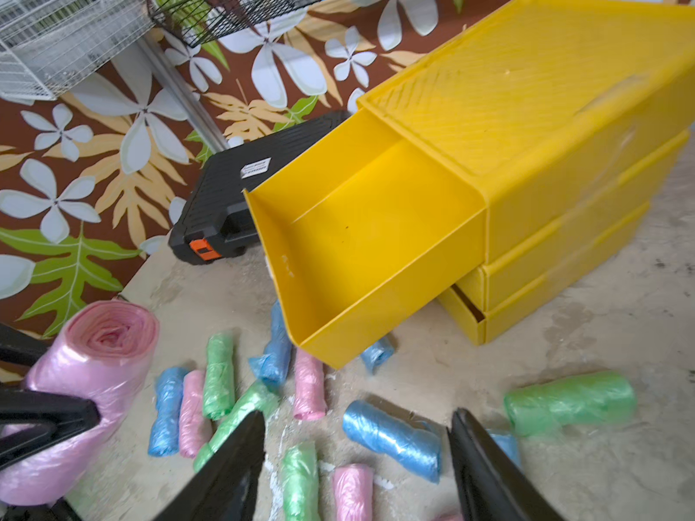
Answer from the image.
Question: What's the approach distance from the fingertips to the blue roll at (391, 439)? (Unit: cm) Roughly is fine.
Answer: ~12 cm

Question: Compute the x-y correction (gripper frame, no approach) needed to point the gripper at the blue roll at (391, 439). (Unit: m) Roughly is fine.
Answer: Right 0.03 m, down 0.19 m

